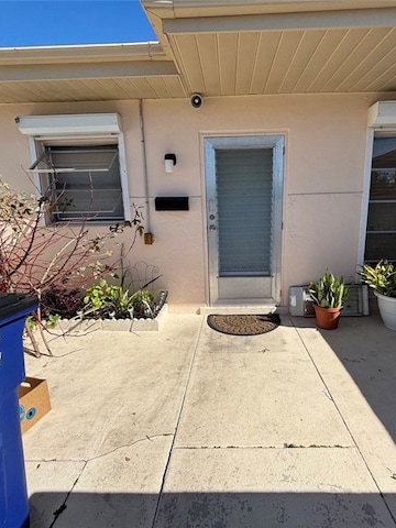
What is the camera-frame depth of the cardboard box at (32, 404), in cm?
186.6
